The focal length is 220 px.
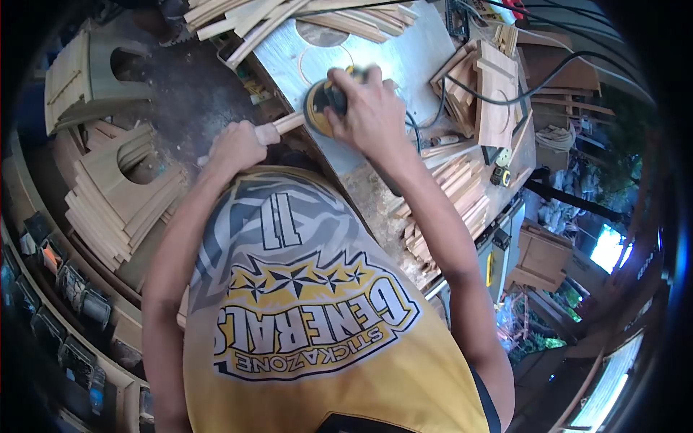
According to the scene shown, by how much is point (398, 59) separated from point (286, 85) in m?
0.259

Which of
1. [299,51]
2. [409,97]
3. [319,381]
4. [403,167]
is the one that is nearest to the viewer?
[319,381]

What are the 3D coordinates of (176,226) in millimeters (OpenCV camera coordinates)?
(-223, -1, 249)

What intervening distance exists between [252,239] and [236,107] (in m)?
1.011

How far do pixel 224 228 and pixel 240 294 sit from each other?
186 millimetres

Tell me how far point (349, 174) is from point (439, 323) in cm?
35.4

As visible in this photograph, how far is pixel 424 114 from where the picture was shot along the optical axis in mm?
461

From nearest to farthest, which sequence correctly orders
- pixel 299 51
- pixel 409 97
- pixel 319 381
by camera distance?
pixel 319 381 < pixel 299 51 < pixel 409 97

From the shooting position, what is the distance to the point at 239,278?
23.2cm

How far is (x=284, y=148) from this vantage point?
1033 millimetres

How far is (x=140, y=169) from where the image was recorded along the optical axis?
844 mm

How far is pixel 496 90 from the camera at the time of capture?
13.28 inches

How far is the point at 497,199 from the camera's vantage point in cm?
73.8

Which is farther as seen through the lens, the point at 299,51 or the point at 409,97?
the point at 409,97

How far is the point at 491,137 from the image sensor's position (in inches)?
15.89

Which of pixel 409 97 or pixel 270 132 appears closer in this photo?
pixel 270 132

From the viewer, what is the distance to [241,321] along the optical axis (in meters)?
0.188

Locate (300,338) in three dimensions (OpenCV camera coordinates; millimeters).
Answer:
(-35, 103, 188)

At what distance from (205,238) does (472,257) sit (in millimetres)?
451

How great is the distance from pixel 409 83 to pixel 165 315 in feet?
2.073

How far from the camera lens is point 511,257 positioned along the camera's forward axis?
1032mm

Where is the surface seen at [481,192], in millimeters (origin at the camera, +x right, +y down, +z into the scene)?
(435, -106, 565)
